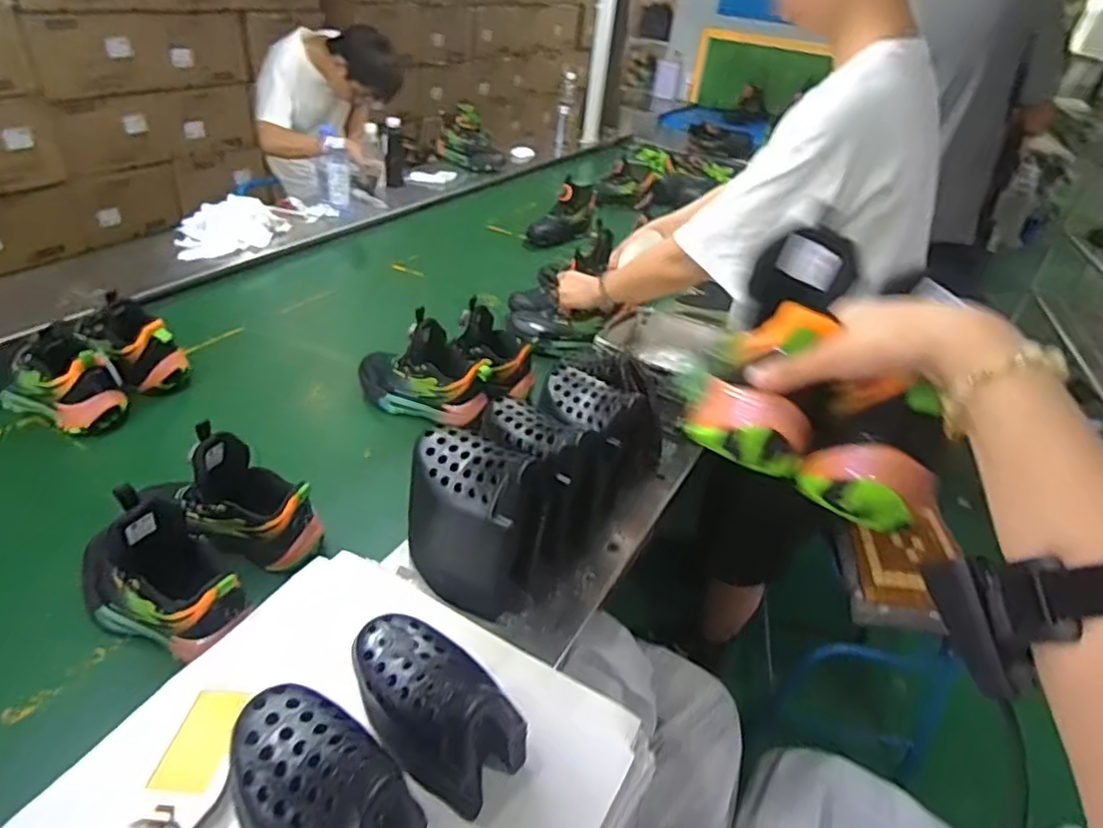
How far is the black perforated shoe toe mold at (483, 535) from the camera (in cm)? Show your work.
Opposite edges: (474, 432), (474, 616)
Real size ~ 19.8 cm
Apparent size = 616 - 432 = 184 px
Focal length ~ 640 px
Distance = focal length * real size / apparent size = 640 * 19.8 / 184 = 68.9 cm
